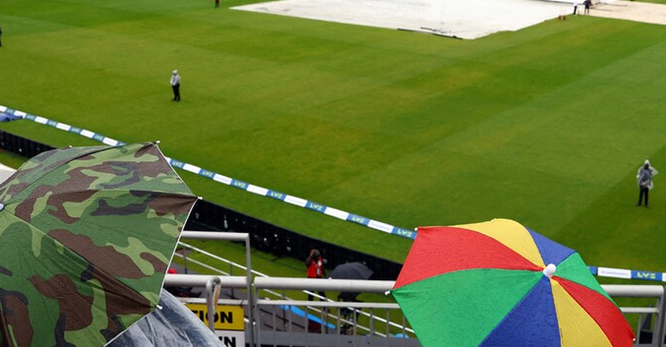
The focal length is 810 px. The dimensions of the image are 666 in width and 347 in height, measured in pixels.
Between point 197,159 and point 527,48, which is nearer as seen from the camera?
point 197,159

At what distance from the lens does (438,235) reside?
5283mm

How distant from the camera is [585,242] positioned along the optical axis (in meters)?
17.5

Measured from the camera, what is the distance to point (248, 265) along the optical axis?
8.95 m

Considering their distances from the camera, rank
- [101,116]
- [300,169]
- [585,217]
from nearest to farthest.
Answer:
1. [585,217]
2. [300,169]
3. [101,116]

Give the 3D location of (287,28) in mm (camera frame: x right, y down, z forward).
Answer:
(-2385, -7717, 42862)

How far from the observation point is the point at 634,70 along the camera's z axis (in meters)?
32.7

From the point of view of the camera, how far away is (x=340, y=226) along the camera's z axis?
18.8 m

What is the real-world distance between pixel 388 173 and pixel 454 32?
21018mm

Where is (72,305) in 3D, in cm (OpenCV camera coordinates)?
(-107, 54, 349)

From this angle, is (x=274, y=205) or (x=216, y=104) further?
(x=216, y=104)

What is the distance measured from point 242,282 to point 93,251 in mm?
4069

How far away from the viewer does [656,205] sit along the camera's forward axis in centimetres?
1919

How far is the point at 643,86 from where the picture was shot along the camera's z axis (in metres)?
30.2

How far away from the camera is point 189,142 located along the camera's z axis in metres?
24.5

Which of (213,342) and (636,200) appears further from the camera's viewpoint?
(636,200)

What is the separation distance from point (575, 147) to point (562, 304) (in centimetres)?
1988

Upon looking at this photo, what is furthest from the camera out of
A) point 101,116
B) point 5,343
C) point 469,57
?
point 469,57

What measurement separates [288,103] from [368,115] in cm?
319

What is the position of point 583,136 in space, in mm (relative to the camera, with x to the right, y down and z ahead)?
(7697, -1136, 24251)

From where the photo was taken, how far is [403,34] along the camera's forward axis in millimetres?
40672

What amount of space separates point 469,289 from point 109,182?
6.51ft

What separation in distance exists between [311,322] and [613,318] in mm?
10023
